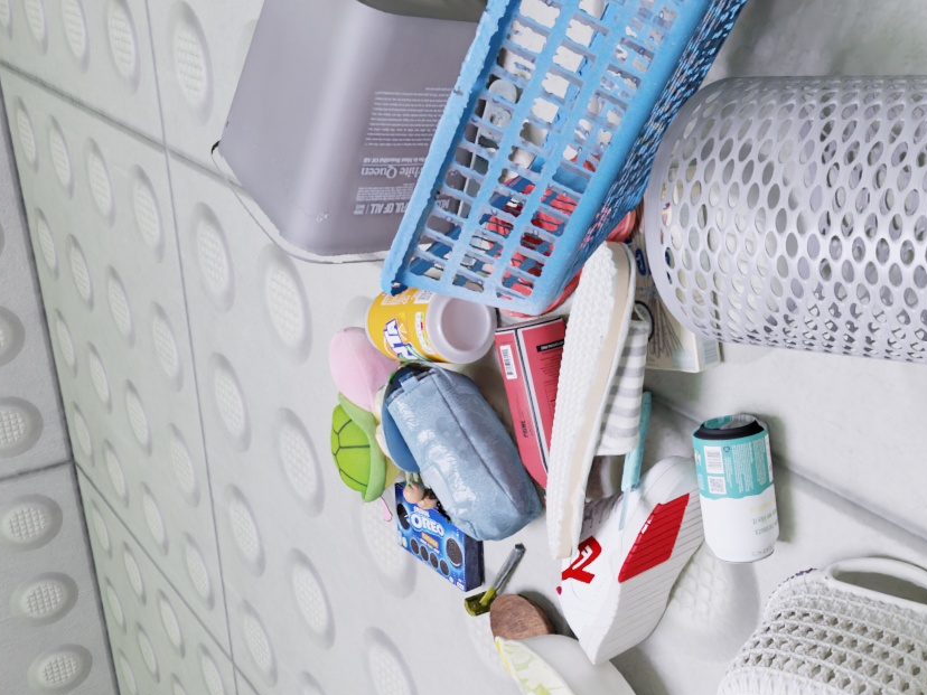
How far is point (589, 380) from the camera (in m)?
0.776
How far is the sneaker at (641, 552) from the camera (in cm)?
86.3
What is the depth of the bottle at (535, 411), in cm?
91.3
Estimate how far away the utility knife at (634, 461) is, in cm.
79.6
